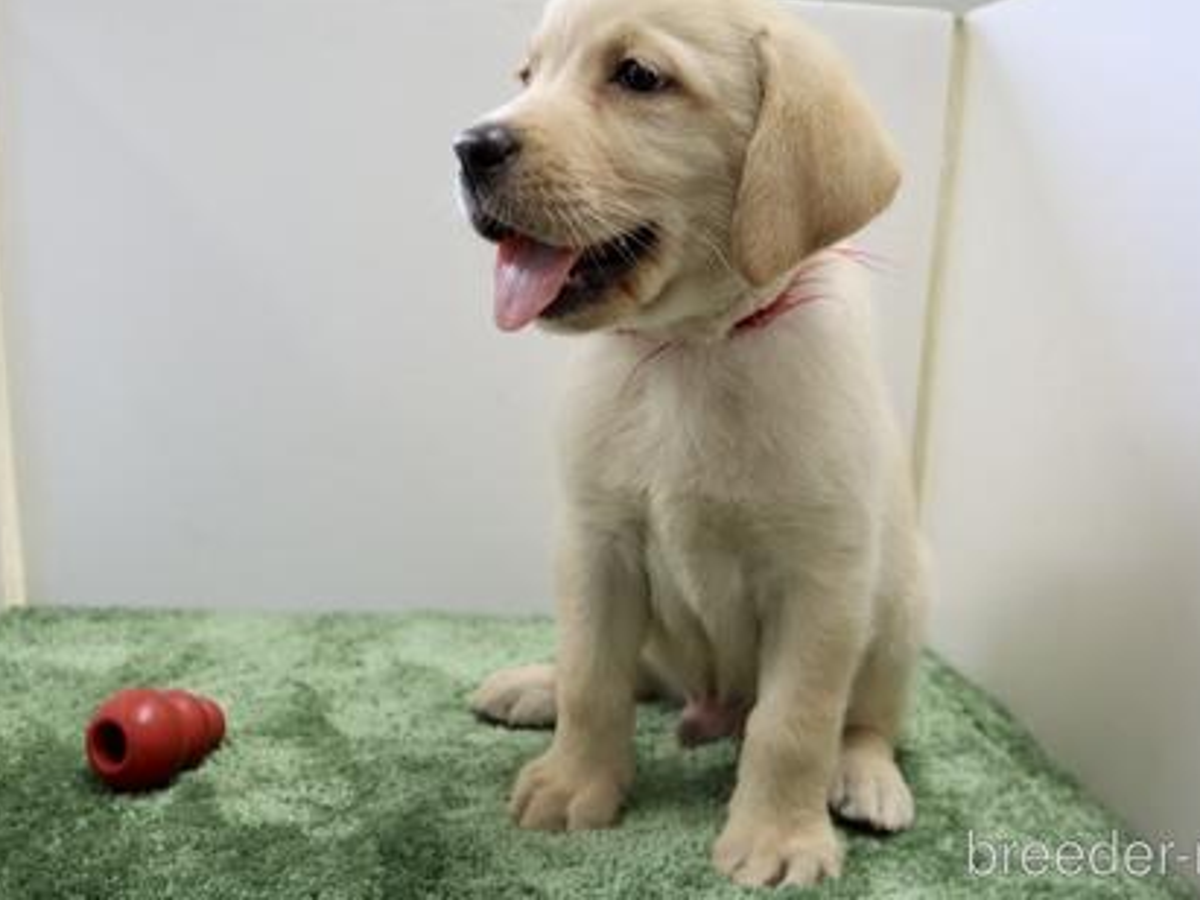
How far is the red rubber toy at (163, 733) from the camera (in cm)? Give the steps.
Opposite edges: (84, 737), (224, 737)
Real size ≈ 6.2 cm
Size in pixels = 224 − 84 = 140 px
Focal length ≈ 1500 px
Distance from the camera = focal length × real size ÷ size in pixels = 1500 × 6.2 ÷ 140 = 66.4 cm
